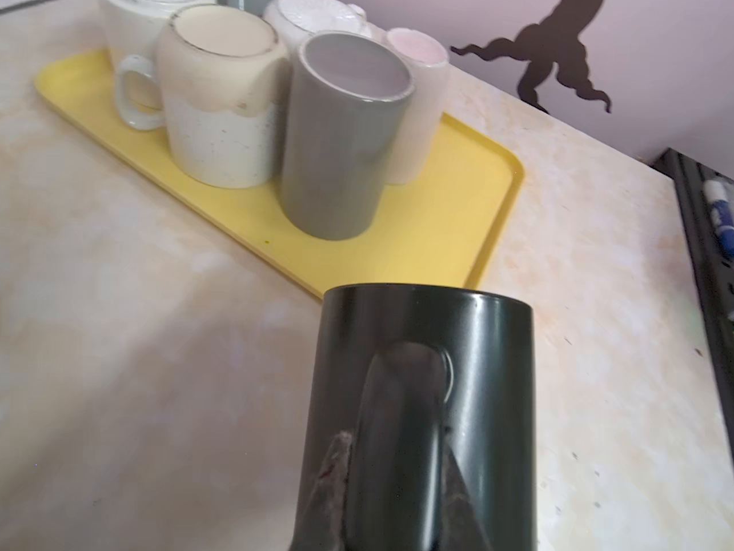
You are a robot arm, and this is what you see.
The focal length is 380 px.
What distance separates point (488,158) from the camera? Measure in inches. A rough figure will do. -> 16 in
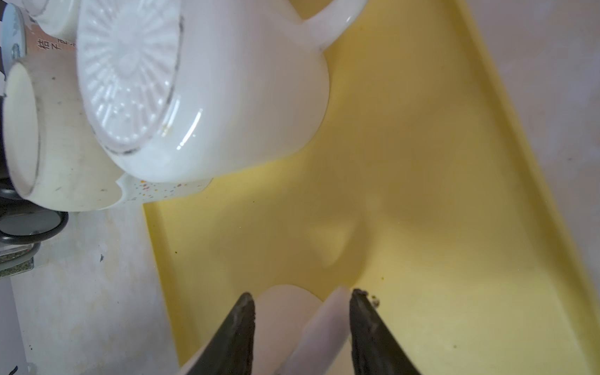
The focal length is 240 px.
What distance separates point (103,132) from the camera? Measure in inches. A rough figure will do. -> 3 in
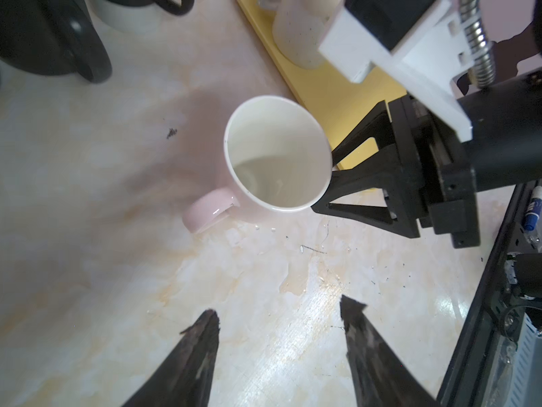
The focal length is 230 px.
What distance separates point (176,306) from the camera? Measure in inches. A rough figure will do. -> 8 in
